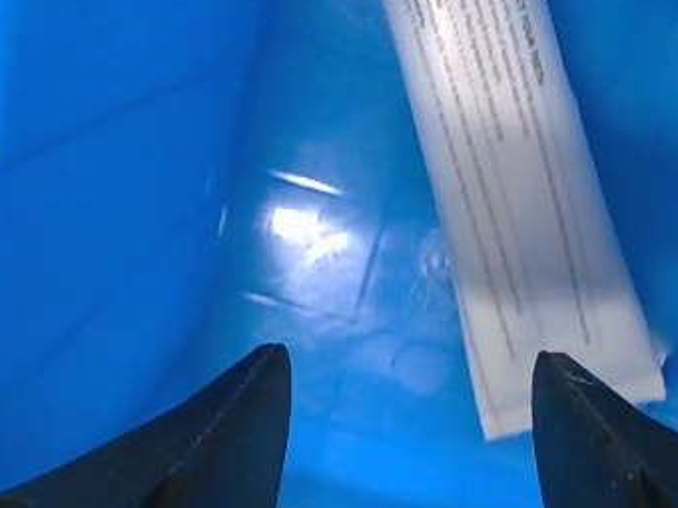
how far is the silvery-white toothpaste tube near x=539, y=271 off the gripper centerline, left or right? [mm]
30 millimetres to the right to line up with the silvery-white toothpaste tube near x=539, y=271.
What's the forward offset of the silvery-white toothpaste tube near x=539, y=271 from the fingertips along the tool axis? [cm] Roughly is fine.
About 4 centimetres, forward only.
